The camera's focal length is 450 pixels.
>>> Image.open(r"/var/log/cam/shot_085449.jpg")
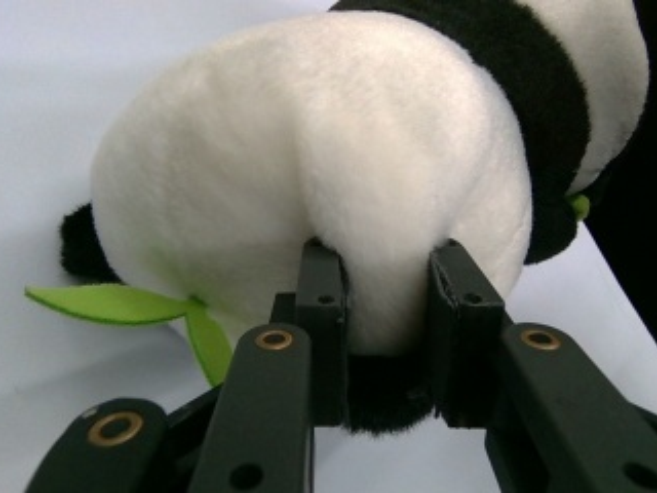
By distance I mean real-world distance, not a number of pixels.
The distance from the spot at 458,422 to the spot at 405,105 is 63 mm.
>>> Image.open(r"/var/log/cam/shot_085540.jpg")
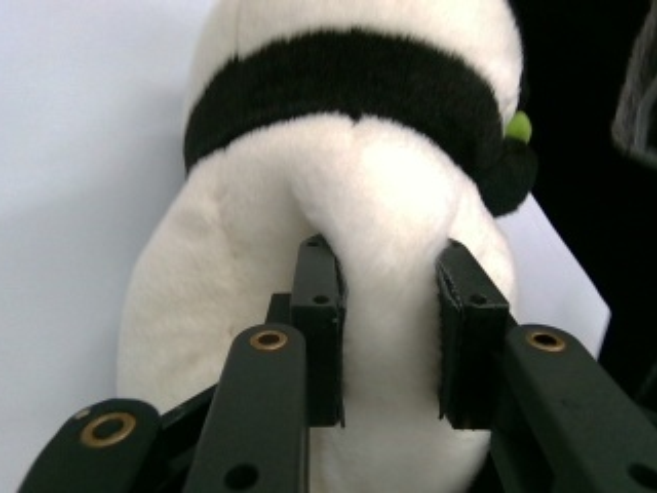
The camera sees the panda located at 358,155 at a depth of 97 mm.
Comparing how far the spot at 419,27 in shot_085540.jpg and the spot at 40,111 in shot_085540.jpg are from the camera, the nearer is the spot at 419,27 in shot_085540.jpg.
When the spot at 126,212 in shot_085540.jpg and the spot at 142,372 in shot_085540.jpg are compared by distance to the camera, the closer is the spot at 142,372 in shot_085540.jpg.
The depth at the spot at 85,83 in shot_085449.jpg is 184 mm.
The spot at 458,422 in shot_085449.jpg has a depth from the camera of 83 mm.
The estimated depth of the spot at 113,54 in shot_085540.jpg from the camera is 240 mm.
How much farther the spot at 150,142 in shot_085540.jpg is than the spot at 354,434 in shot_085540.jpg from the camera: 134 mm.
